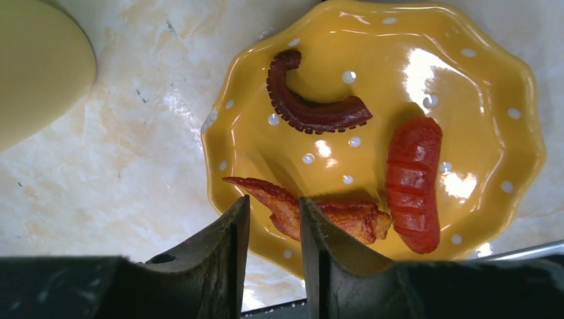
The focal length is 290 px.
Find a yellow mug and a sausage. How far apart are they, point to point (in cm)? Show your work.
Yellow mug: at (33, 66), depth ≈ 13.7 cm
Sausage: at (413, 183), depth ≈ 15.9 cm
Difference in the image plane ≈ 20.2 cm
Depth difference = 15.9 - 13.7 = 2.2 cm
Distance = sqrt(difference in the image plane^2 + depth difference^2) = sqrt(20.2^2 + 2.2^2) = 20.3 cm
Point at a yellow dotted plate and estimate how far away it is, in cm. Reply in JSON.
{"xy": [479, 86], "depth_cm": 15.1}
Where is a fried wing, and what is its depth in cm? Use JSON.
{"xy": [346, 219], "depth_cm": 18.4}
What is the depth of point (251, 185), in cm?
17.7
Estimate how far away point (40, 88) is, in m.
0.141
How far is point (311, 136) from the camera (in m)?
0.180
